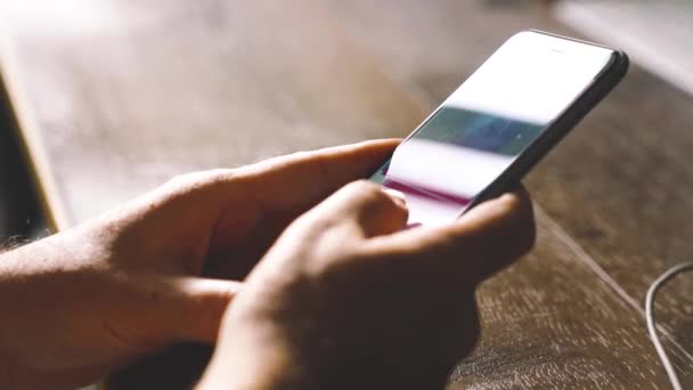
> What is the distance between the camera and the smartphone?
The picture puts the smartphone at a depth of 39.4 centimeters.
